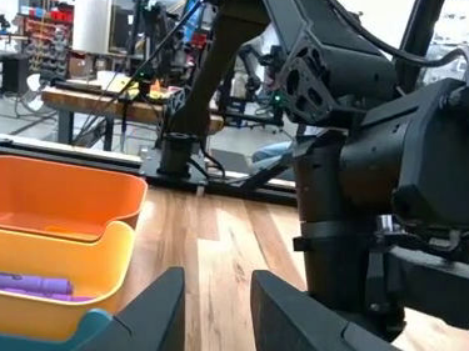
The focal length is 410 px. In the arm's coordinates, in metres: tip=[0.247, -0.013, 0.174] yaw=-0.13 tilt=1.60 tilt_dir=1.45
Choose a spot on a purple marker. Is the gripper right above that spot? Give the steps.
Purple marker: pixel (38, 285)
Spot straight below the gripper: below the image
Offset right in the image ≈ -0.131 m
Offset up in the image ≈ 0.240 m
Image right, in the arm's axes = (cos(yaw), sin(yaw)) = (cos(-0.13), sin(-0.13)) = (0.992, -0.130)
Image up, in the arm's axes = (-sin(yaw), cos(yaw)) = (0.130, 0.992)
Move = offset right × image right + offset up × image up = -0.131 × (0.992, -0.130) + 0.240 × (0.130, 0.992) = (-0.099, 0.255) m
New position = tip + move = (0.247, -0.013) + (-0.099, 0.255) = (0.148, 0.242) m
Length of the move = √((-0.099)² + 0.255²) = 0.274 m
Lined up (within 0.02 m)? 0.274 ≥ 0.02, so no
